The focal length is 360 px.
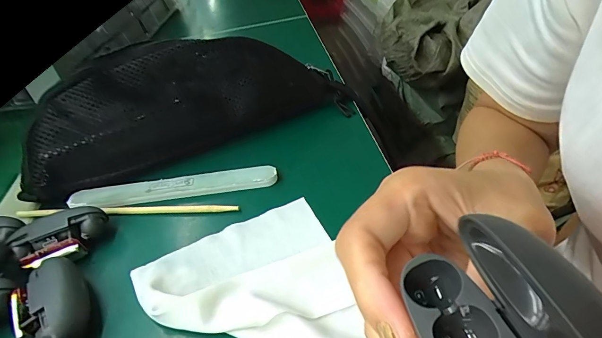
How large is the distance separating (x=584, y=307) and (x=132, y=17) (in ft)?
2.13

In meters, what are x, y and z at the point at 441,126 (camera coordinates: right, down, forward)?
(0.481, -0.145, 1.246)

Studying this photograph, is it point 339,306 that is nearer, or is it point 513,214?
point 513,214

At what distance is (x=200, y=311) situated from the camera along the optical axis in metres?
0.21

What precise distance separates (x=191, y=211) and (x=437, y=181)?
199mm

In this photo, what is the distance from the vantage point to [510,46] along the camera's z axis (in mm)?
270

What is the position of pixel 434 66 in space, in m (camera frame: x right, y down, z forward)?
(0.393, -0.302, 1.067)

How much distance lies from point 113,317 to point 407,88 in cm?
120.9

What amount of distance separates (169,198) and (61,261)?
0.284 ft

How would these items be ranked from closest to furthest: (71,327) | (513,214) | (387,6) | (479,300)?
1. (479,300)
2. (513,214)
3. (71,327)
4. (387,6)

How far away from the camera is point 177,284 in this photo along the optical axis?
0.23m

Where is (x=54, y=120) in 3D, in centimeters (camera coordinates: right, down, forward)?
(-19.8, -3.9, 29.2)

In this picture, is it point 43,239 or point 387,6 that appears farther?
point 387,6

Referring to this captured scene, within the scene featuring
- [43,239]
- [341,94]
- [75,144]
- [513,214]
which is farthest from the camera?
[341,94]

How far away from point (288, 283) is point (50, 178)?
0.710ft

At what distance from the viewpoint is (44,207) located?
0.30 meters

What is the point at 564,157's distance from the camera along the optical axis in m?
0.22

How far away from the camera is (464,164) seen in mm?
239

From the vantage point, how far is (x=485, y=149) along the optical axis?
1.020 feet

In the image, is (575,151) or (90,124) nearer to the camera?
(575,151)

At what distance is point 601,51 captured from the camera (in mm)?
183

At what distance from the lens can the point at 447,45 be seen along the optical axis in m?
1.06

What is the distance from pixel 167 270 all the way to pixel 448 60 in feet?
3.40
